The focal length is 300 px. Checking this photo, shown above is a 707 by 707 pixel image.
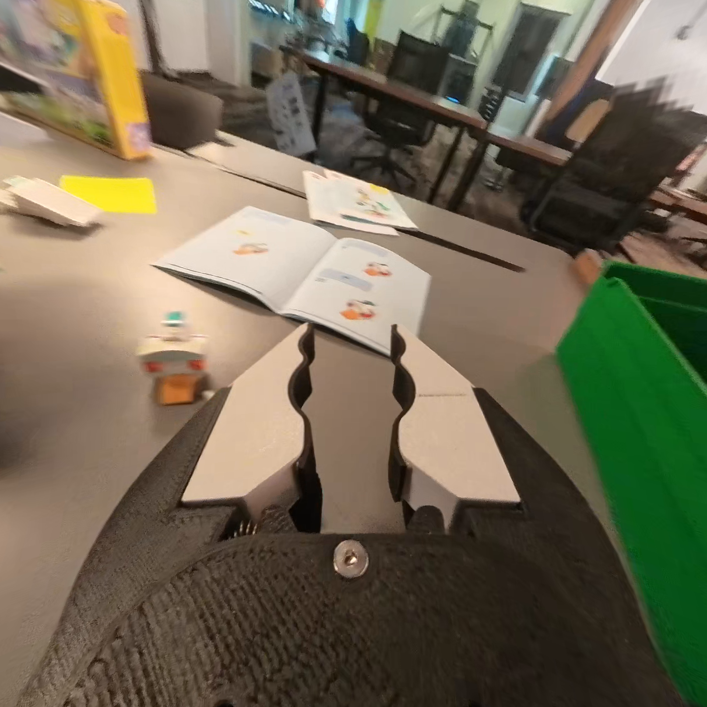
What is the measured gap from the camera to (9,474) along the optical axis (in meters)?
0.141

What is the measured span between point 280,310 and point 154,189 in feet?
0.830

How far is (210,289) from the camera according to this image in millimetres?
262

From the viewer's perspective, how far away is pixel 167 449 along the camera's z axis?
7.4 cm

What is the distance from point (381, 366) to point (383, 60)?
250.92 inches

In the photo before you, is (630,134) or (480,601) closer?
(480,601)

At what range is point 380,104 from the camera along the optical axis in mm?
2530

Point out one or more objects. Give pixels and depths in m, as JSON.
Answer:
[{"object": "yellow lego box", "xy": [95, 76], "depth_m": 0.331}, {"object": "small partly built lego model", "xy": [174, 359], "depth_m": 0.178}]

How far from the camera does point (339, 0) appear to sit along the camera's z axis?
194.47 inches

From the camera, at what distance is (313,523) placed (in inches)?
6.27

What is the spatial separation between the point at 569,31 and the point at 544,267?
6320 millimetres

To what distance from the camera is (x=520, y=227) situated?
9.672 feet

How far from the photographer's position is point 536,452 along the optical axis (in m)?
0.073

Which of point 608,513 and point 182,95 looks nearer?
point 608,513

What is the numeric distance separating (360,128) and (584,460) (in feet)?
17.426

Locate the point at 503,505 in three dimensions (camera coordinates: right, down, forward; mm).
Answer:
(31, 32, 62)

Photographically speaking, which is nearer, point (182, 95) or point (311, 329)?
point (311, 329)

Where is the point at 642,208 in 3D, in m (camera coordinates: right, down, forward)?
(1.514, -0.762, 1.557)
